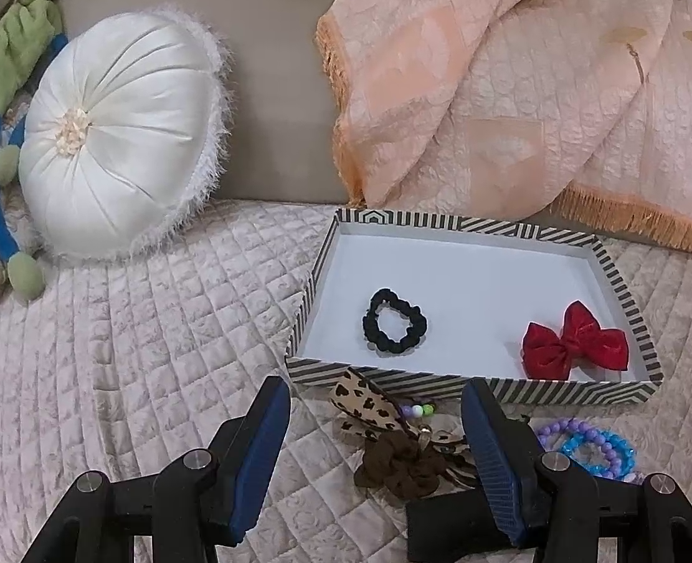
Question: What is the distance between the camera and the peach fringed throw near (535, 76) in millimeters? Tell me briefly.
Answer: Close to 386 mm.

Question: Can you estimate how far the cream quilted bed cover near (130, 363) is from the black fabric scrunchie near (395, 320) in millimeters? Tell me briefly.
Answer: Best guess: 269 mm.

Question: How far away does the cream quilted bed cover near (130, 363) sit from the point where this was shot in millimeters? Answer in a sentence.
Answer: The camera is 338 mm from the cream quilted bed cover near (130, 363).

